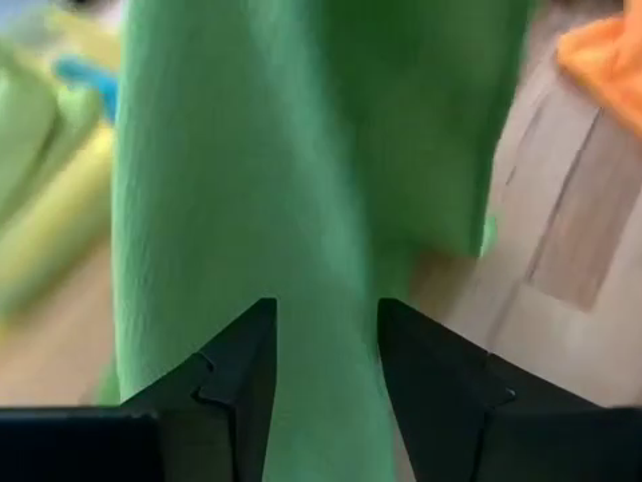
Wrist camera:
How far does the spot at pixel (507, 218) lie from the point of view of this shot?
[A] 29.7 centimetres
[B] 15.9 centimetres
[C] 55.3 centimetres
[A] 29.7 centimetres
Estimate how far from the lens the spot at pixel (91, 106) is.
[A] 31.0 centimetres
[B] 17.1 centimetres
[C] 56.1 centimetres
[A] 31.0 centimetres
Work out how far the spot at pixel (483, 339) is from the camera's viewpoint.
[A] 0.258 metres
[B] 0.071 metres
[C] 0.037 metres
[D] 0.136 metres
[A] 0.258 metres
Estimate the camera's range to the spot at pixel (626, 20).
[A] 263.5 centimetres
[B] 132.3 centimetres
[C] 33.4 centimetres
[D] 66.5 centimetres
[C] 33.4 centimetres
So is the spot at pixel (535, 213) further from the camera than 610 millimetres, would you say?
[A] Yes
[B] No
[B] No
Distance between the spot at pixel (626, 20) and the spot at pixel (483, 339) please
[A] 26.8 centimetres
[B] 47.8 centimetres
[A] 26.8 centimetres
